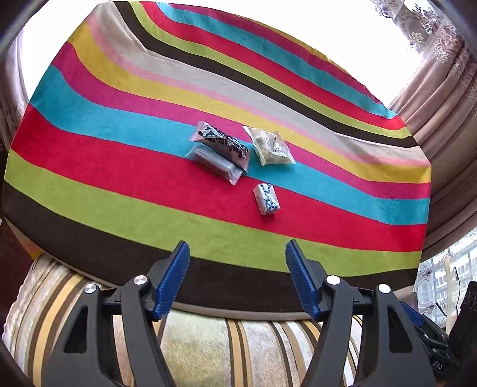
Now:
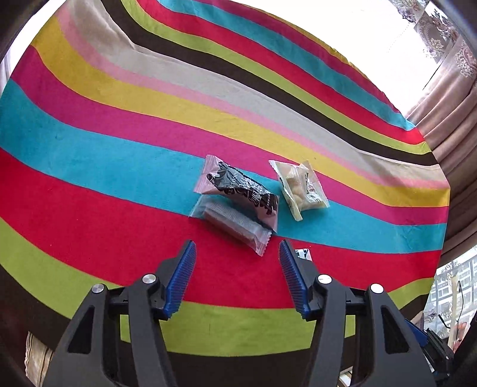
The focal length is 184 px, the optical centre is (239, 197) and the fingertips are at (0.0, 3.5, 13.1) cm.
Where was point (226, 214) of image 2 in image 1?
[209, 154]
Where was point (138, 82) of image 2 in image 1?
[149, 78]
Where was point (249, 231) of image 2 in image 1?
[225, 166]
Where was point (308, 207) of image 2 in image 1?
[275, 161]
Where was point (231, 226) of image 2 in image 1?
[212, 162]
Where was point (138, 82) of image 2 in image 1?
[149, 77]
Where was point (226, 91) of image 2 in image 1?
[218, 85]
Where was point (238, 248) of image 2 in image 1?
[217, 179]
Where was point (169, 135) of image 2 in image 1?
[173, 112]
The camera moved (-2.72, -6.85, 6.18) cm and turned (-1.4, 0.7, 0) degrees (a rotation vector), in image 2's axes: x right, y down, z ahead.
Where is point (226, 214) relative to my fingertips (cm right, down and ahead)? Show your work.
Match in image 1: (209, 154)
Lens distortion: small
Without the rotation = (209, 154) rotated by (1.4, -0.7, 0) degrees = (206, 149)
Parallax in y = 149 - 214 = -65 px
Pixels from centre = 149 - 197 = -48 px
Depth = (focal length · move down - pixels from centre · move ahead) / parallax = (184 · (-6.85) - (-48) · 6.18) / (-65) = (-1260.4 - (-296.64)) / (-65) = -963.76 / (-65) = 14.8 cm
Right of the camera = (x - centre x) · depth / focal length = (226 - 239) · 14.8 / 184 = -1.0 cm
Down from the camera = (y - centre y) · depth / focal length = (214 - 197) · 14.8 / 184 = 1.4 cm
Offset = (right, down, depth) - fingertips = (-1.0, 1.4, 14.8) - (0.0, 3.5, 13.1) = (-1.0, -2.1, 1.7) cm
Between the fingers? no
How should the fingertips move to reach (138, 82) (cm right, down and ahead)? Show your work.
Match in image 1: (149, 78)
Lens distortion: too large to triangulate
Depth ≈ 18.5 cm
Right of the camera ≈ -13.7 cm
Down from the camera ≈ -15.6 cm
Offset = (right, down, depth) - fingertips = (-13.7, -15.6, 18.5) - (0.0, 3.5, 13.1) = (-13.7, -19.1, 5.4) cm
Between the fingers? no
